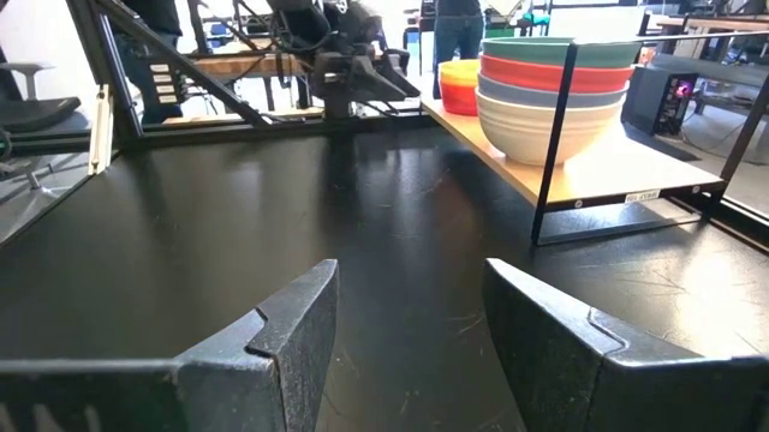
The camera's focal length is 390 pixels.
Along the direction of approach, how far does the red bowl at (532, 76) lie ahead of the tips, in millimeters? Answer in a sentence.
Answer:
The forward offset of the red bowl at (532, 76) from the gripper's fingertips along the tool axis is 289 mm.
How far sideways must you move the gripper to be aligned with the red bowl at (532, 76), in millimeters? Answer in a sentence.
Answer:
Compared with the fingertips, the red bowl at (532, 76) sits off to the side by 129 mm to the right.
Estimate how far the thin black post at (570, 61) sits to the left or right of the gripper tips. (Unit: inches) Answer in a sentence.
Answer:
The left/right gap between the gripper fingers and the thin black post at (570, 61) measures 5 in to the right.
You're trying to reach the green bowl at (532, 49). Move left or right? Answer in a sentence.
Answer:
To center on the green bowl at (532, 49), the arm must translate right.
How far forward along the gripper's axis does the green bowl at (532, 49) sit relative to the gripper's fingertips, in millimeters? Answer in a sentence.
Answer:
The gripper's remaining advance to be level with the green bowl at (532, 49) is 288 mm.
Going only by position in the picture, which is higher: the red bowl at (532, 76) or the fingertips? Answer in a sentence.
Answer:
In the picture, the red bowl at (532, 76) appears higher than the fingertips.
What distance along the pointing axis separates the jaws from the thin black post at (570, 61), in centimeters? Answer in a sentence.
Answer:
Measured along the approach axis, the fingertips are short of the thin black post at (570, 61) by 24 cm.
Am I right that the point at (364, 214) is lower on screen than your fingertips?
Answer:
No.
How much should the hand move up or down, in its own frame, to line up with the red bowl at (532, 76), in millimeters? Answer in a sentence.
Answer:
For the arm to point straight at the red bowl at (532, 76), its up/down shift in the gripper frame is 51 mm up.
